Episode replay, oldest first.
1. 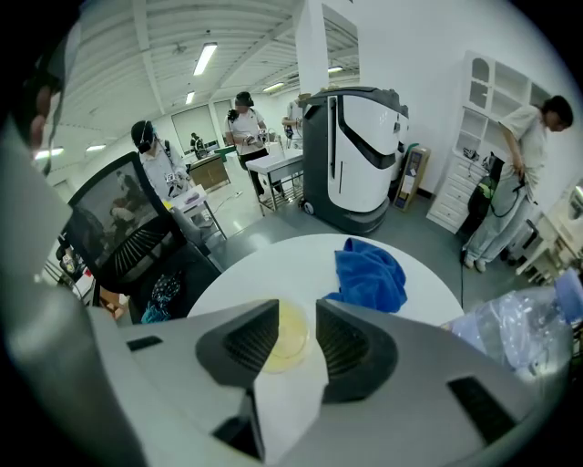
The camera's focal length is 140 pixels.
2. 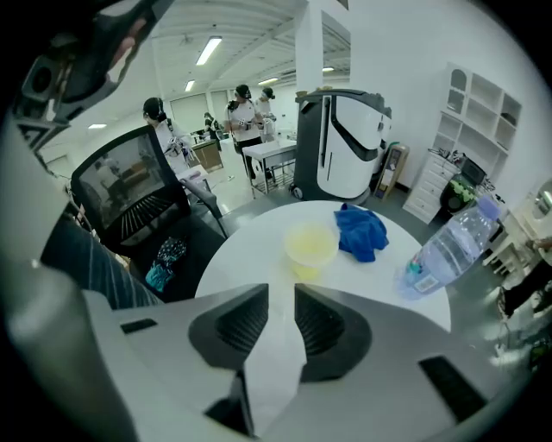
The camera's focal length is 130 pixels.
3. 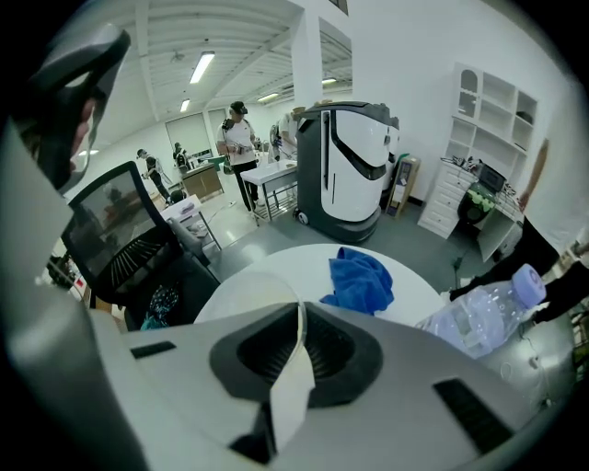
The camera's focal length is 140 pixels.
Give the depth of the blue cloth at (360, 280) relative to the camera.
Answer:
8 in
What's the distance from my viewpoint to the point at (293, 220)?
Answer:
60 in
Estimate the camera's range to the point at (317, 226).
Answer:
51 in
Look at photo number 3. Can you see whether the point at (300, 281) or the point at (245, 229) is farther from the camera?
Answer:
the point at (245, 229)
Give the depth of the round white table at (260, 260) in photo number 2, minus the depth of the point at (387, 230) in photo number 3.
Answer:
-41 in
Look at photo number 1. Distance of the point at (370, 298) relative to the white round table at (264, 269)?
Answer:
7 in
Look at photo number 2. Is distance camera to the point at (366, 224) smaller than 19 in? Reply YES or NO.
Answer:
YES
